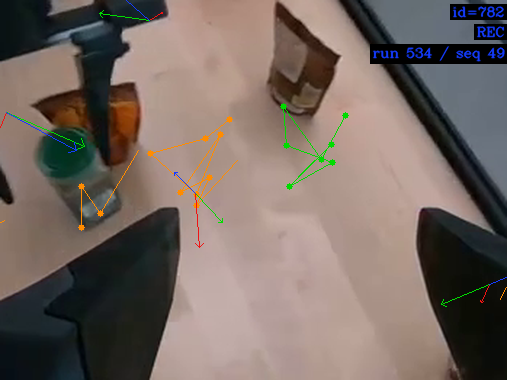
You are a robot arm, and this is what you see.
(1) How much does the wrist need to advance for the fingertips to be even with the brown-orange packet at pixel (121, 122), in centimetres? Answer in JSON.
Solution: {"result_cm": 30.8}
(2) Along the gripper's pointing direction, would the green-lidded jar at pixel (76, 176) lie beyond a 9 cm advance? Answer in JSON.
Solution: {"result": true}
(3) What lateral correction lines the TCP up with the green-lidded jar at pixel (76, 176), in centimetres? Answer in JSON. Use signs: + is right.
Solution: {"right_cm": -13.8}
